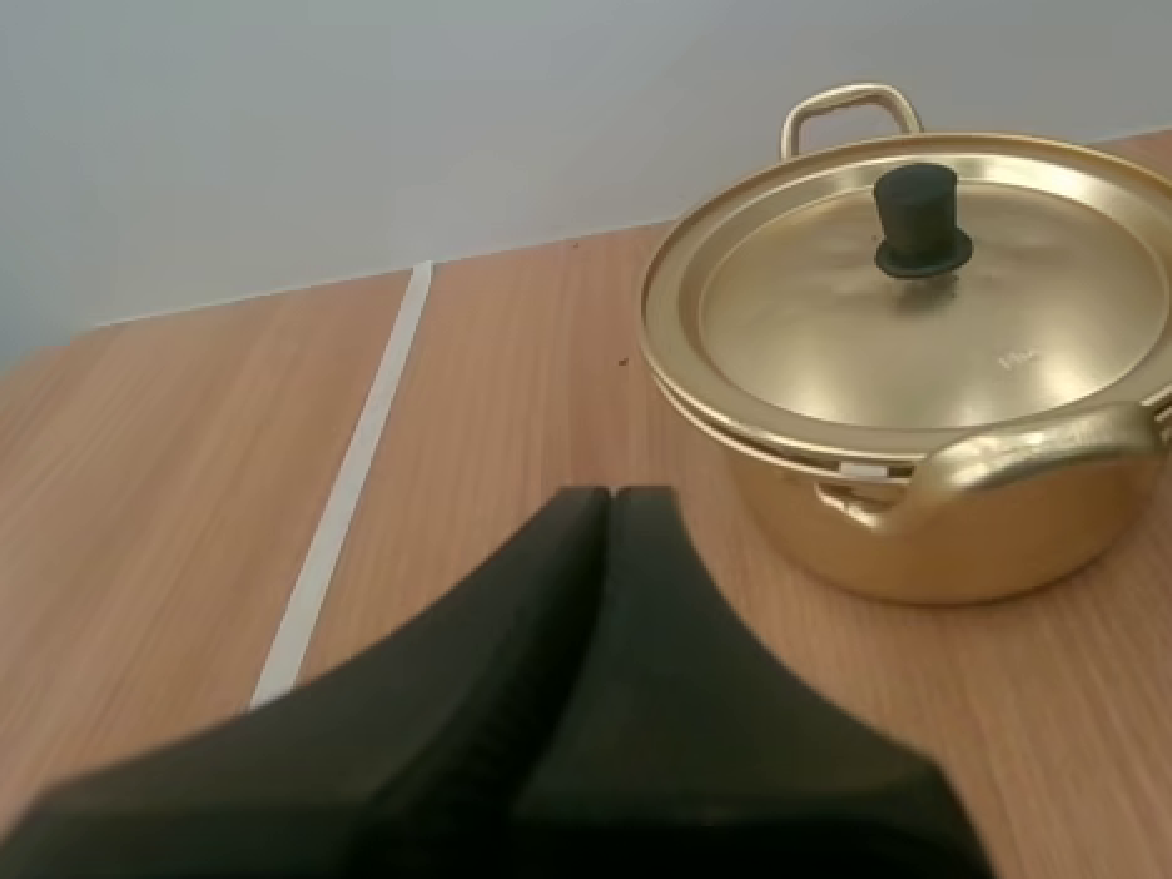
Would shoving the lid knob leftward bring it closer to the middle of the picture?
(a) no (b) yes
(b)
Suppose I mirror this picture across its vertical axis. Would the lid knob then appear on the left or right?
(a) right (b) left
(b)
